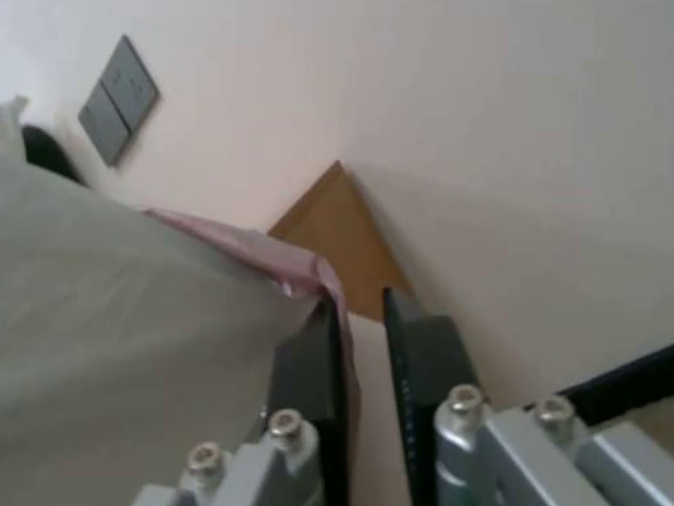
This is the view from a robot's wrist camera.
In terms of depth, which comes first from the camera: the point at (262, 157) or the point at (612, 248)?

the point at (612, 248)

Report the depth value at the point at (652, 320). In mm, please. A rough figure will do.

554 millimetres

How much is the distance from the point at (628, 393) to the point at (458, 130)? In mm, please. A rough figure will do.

359 millimetres

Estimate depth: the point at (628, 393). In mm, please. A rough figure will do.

591 millimetres

